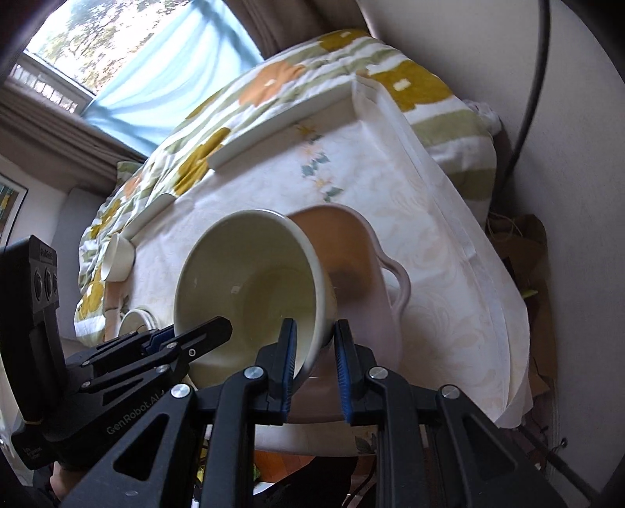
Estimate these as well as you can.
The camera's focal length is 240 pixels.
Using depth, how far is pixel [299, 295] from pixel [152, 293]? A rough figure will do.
Just about 33 cm.
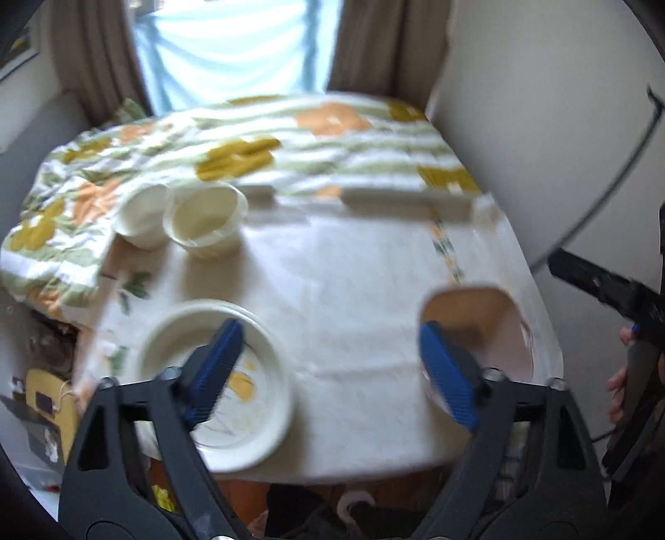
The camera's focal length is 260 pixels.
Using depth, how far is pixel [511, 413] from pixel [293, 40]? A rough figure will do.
Just about 159 cm.
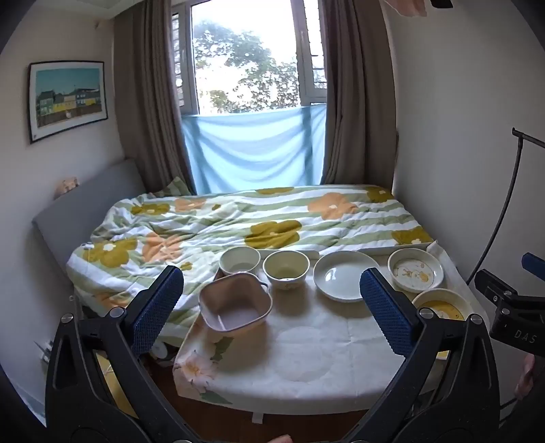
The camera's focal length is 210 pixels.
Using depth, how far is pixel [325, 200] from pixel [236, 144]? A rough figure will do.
Just about 86 cm.
